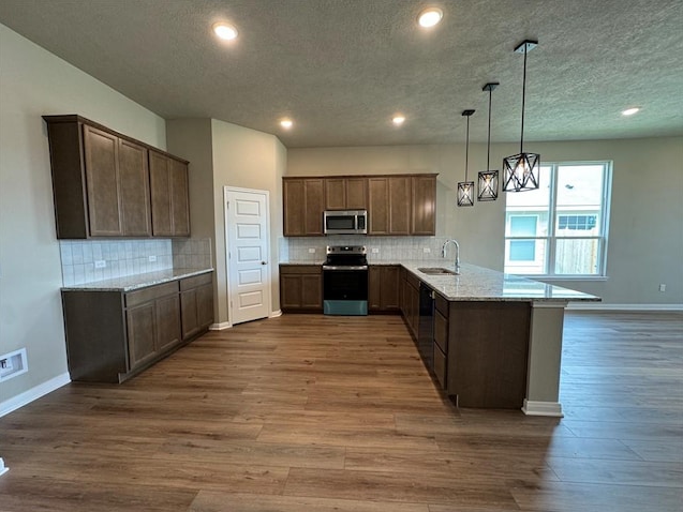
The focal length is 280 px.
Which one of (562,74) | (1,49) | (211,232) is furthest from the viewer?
(211,232)

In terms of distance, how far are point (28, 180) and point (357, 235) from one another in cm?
399

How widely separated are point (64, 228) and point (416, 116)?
13.4ft

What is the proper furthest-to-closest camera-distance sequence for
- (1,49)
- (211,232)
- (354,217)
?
(354,217) > (211,232) > (1,49)

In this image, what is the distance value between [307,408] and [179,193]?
3.18 metres

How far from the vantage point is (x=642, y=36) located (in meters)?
2.23

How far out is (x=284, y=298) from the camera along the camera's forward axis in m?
4.80

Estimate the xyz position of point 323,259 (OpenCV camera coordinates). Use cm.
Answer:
(-34, 7, 521)

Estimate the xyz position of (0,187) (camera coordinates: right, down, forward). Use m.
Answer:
(-2.59, -0.52, 2.10)

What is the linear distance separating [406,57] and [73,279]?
3725mm

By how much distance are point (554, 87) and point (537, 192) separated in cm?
249

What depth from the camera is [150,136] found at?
3669 mm

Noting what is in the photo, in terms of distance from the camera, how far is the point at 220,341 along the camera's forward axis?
3.62 m

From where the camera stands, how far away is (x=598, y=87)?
3014mm

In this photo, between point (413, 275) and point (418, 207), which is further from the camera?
point (418, 207)

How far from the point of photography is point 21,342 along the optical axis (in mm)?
2237

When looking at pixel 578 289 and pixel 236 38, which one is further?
pixel 578 289

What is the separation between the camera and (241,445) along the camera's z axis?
1821 mm

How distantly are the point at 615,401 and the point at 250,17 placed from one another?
4.18 metres

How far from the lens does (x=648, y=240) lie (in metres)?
4.86

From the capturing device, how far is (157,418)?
2.09 m

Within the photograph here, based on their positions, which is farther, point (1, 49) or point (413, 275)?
point (413, 275)

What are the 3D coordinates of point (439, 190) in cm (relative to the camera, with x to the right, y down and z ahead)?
(179, -121, 508)
